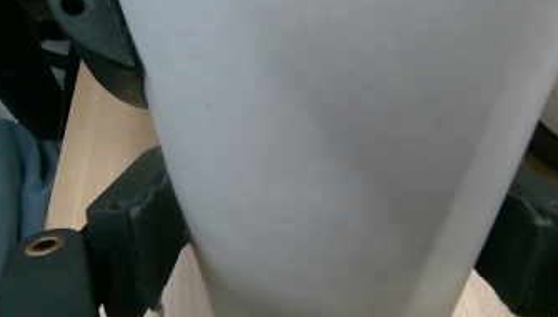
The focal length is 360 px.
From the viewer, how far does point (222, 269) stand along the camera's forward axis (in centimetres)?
7.2

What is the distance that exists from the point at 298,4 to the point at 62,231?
0.06m

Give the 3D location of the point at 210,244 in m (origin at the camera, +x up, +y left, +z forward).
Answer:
(-0.016, 0.013, 0.069)

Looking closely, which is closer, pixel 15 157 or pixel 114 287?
pixel 114 287

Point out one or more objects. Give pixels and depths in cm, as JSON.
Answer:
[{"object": "white wall", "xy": [352, 134], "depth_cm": 4.6}]

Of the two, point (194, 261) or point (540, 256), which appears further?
point (194, 261)

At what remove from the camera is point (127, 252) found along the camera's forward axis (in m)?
0.07

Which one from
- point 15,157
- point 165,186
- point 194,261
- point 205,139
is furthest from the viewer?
point 15,157

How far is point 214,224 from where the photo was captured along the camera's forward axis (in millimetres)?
64

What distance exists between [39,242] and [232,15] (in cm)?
5.5

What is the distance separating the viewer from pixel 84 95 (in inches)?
11.50

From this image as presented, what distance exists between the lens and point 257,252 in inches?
2.48

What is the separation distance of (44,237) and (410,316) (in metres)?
0.07

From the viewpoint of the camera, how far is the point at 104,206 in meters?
0.07

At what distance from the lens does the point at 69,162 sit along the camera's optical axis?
255 mm

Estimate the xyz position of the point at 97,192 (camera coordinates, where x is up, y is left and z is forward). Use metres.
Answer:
(-0.022, 0.117, 0.236)

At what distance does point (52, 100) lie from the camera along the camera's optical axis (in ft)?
1.29

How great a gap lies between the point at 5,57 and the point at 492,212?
41.9 centimetres
